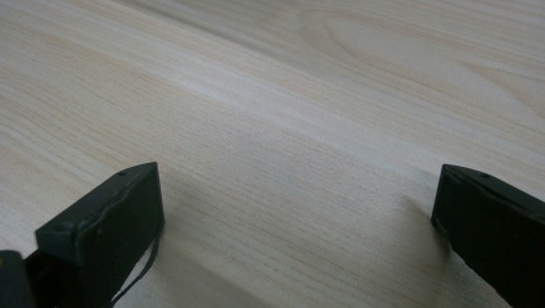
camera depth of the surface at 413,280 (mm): 89
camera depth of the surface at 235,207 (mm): 101
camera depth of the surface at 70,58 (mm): 135
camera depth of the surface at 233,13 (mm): 148
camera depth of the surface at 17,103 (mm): 123
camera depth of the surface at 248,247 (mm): 95
